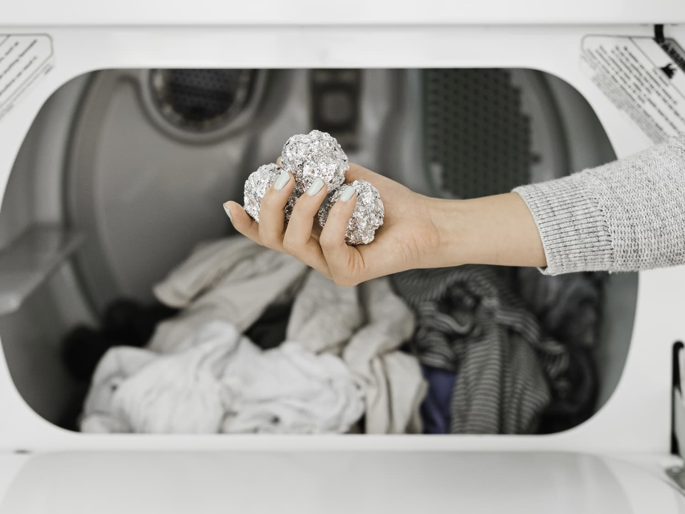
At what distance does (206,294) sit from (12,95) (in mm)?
494

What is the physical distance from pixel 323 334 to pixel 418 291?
0.24 meters

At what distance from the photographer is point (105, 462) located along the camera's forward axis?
2.14 ft

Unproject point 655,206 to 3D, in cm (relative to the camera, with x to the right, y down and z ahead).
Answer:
(30, -5, 54)

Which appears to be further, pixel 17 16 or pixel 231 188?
pixel 231 188

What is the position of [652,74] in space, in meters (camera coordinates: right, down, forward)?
(0.35, -0.21, 0.63)

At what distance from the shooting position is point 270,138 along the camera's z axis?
3.88 ft

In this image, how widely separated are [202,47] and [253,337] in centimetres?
54

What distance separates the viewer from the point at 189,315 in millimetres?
1022

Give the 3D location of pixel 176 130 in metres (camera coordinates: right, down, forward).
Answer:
(-0.34, -0.26, 1.13)

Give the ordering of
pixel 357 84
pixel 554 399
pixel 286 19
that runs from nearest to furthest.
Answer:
pixel 286 19
pixel 554 399
pixel 357 84

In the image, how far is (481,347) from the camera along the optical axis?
0.96m

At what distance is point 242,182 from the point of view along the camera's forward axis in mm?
1220

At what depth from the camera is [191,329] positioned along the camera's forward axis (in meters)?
0.98

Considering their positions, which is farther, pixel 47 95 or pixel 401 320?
pixel 401 320

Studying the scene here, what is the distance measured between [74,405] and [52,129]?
465 millimetres

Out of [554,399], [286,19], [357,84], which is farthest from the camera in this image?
[357,84]

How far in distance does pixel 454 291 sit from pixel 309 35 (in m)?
0.60

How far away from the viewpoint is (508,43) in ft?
2.06

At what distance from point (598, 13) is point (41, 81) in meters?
0.63

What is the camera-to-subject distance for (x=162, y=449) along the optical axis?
69cm

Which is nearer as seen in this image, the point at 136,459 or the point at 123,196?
the point at 136,459

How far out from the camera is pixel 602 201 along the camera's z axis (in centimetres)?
55
